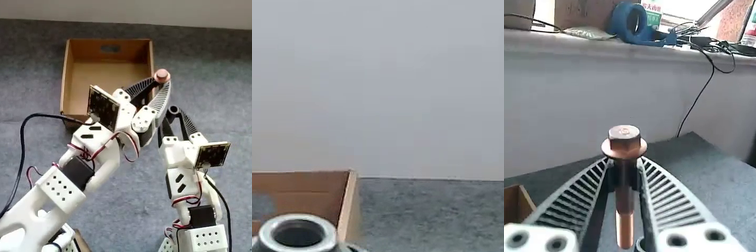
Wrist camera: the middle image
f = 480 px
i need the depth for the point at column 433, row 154 46.8 cm
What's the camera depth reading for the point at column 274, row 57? 44.6 cm
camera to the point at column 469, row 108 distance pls 44.6 cm
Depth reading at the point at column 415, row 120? 45.7 cm
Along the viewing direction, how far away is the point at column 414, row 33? 42.5 cm
